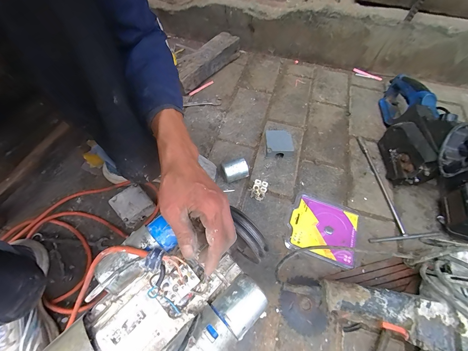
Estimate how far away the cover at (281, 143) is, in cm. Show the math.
Edges: (265, 143), (293, 143)
Actual size ≈ 7.6 cm
Size in the image = 293 − 265 = 28 px
Focal length ≈ 230 px
Distance from the camera = focal length × actual size / size in the image = 230 × 7.6 / 28 = 62.4 cm
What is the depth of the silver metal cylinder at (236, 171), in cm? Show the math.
Edges: (223, 174), (248, 165)
Actual size ≈ 6.5 cm
Size in the image = √((248 − 223)² + (174 − 165)²) = 27 px
Distance from the camera = focal length × actual size / size in the image = 230 × 6.5 / 27 = 55.4 cm
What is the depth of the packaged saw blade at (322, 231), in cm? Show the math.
Edges: (289, 219), (355, 242)
Actual size ≈ 16.1 cm
Size in the image = √((355 − 289)² + (242 − 219)²) = 70 px
Distance from the camera = focal length × actual size / size in the image = 230 × 16.1 / 70 = 52.9 cm
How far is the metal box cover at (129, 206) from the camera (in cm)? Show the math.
Edges: (123, 189), (145, 218)
Actual size ≈ 8.2 cm
Size in the image = √((145 − 123)² + (218 − 189)²) = 36 px
Distance from the camera = focal length × actual size / size in the image = 230 × 8.2 / 36 = 52.4 cm
